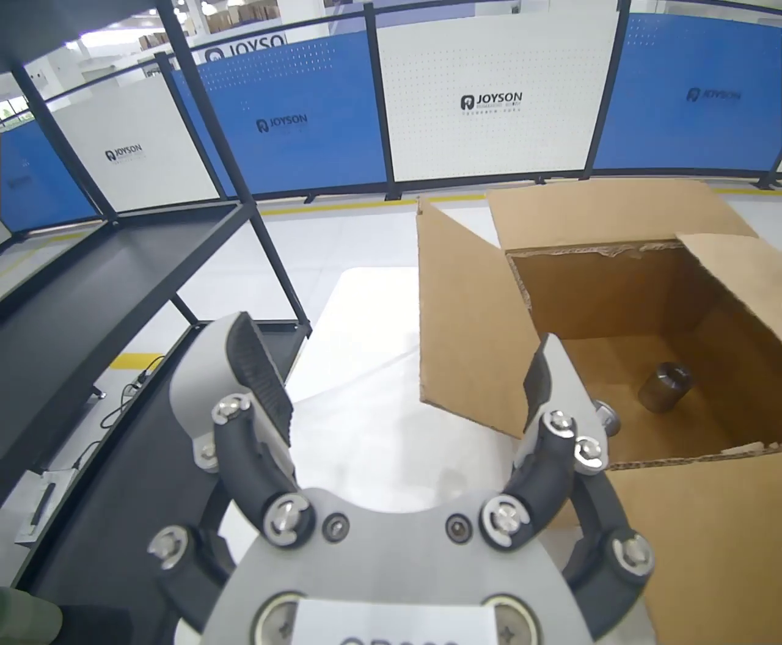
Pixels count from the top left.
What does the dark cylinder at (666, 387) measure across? 41 mm
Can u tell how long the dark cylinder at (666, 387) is 63 mm
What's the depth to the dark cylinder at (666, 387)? 303 mm
